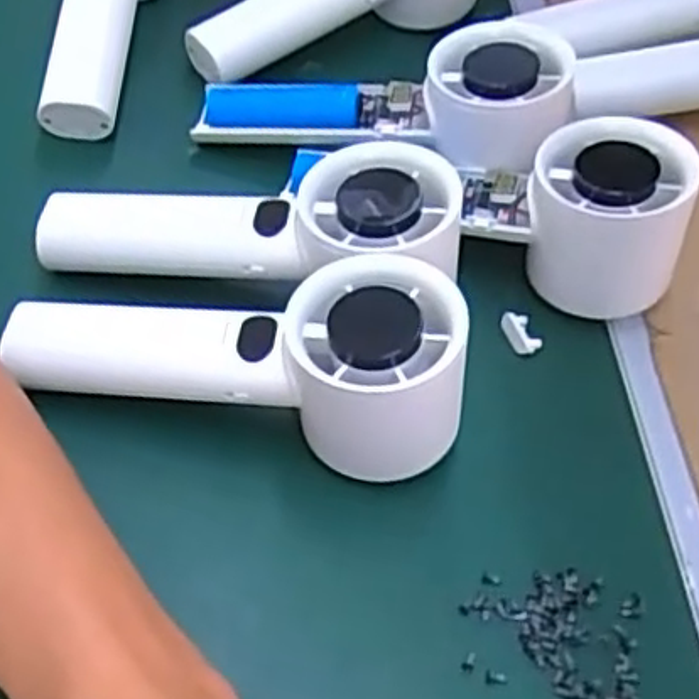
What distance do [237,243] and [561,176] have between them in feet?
0.406

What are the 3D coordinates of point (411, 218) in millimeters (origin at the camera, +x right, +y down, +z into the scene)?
(20, -45, 351)

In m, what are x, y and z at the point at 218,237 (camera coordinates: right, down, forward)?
(-0.050, -0.042, 0.367)

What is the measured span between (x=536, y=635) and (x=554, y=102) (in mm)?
208

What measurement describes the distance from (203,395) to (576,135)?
6.84 inches

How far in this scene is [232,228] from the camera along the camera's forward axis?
1.203ft

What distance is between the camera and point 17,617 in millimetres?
252

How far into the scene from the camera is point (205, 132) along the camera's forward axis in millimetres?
432

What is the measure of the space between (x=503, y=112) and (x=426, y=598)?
192 millimetres

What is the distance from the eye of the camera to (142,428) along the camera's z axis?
342 millimetres

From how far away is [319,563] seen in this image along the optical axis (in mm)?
330

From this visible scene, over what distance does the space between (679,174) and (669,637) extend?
16.3 cm

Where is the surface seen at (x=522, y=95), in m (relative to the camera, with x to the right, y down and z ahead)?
(0.066, -0.099, 0.399)

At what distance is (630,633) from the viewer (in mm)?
324

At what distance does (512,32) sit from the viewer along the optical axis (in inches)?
16.57

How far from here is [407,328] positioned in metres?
0.319

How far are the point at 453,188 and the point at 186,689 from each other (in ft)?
0.630

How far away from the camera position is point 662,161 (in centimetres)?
37.9
